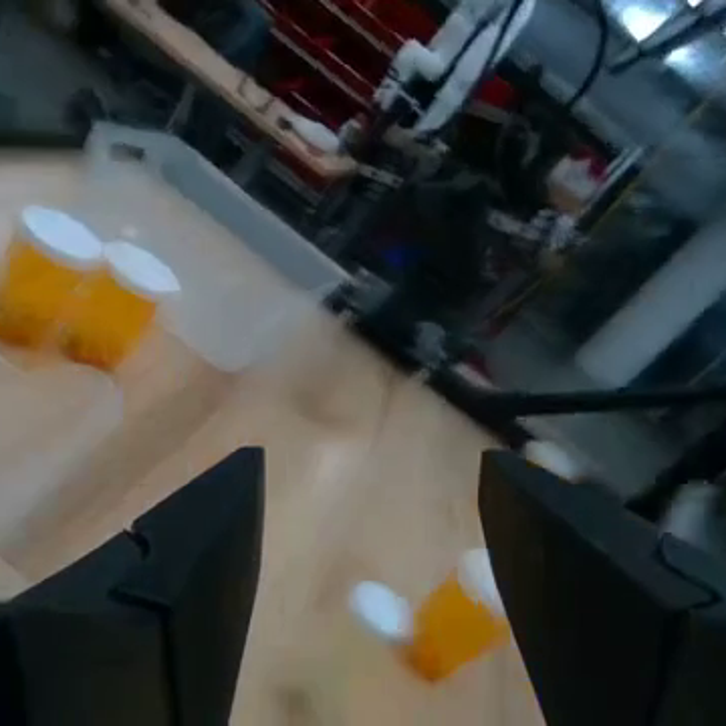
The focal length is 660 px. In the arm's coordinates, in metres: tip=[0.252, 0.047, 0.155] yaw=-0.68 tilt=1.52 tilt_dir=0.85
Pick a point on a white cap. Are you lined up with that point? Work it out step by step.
White cap: pixel (140, 271)
Going straight down, the gripper lands: below the image
Gap right in the image ≈ -0.068 m
Gap up in the image ≈ 0.261 m
Image right, in the arm's axes = (cos(yaw), sin(yaw)) = (cos(-0.68), sin(-0.68)) = (0.778, -0.629)
Image up, in the arm's axes = (-sin(yaw), cos(yaw)) = (0.629, 0.778)
Move = gap right × image right + gap up × image up = -0.068 × (0.778, -0.629) + 0.261 × (0.629, 0.778) = (0.111, 0.246) m
Target = tip + move = (0.252, 0.047) + (0.111, 0.246) = (0.363, 0.293) m
Length of the move = √(0.111² + 0.246²) = 0.270 m
Lined up (within 0.02 m)? 0.270 ≥ 0.02, so no
